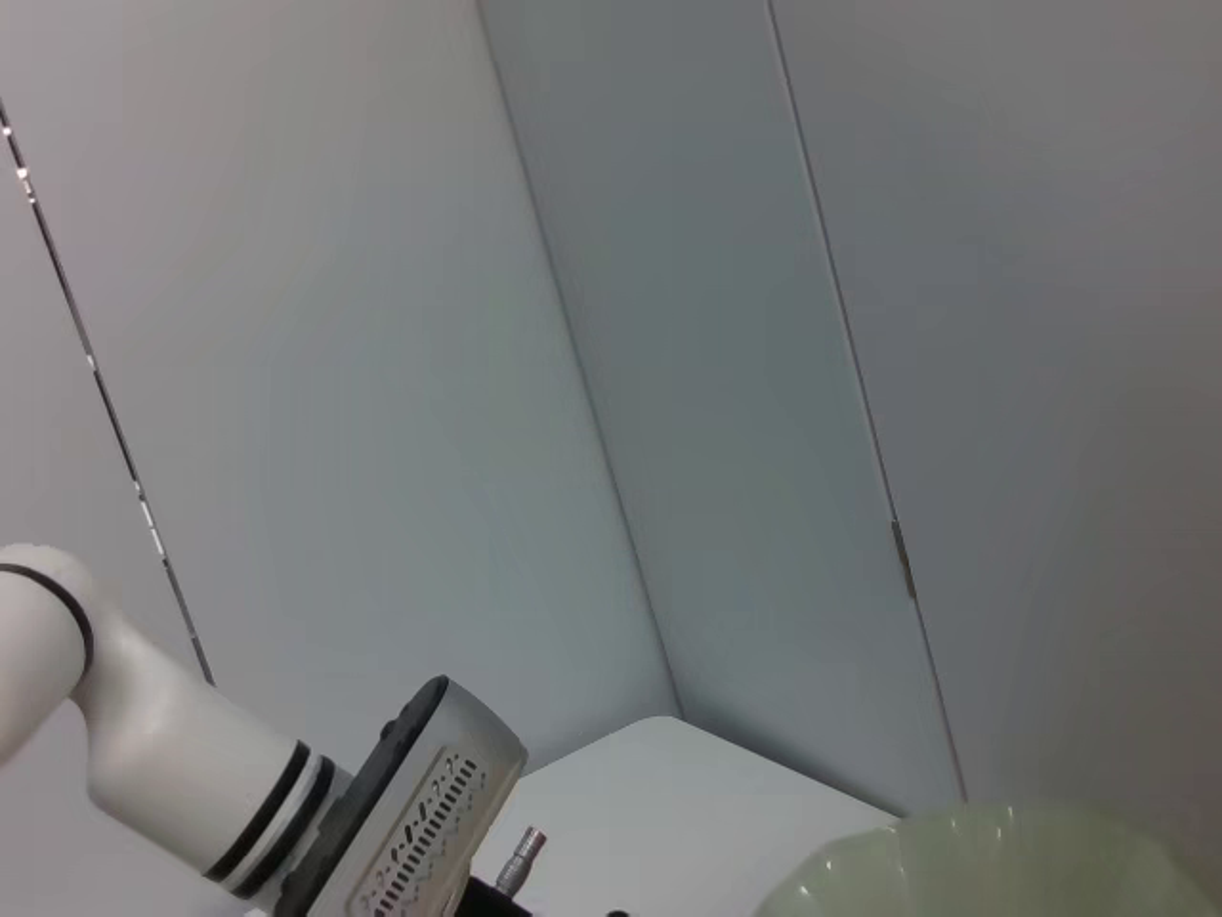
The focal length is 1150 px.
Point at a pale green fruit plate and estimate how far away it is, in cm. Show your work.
Pixel: (974, 860)
Opposite edges: (806, 861), (1175, 861)
Span in pixels = 1175 - 806 = 369 px
Actual span ≈ 18.2 cm
Depth = focal length · actual span / span in pixels = 1150 · 18.2 / 369 = 56.7 cm
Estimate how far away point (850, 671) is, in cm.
75.3
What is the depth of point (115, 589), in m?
0.84
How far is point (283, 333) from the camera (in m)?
0.88
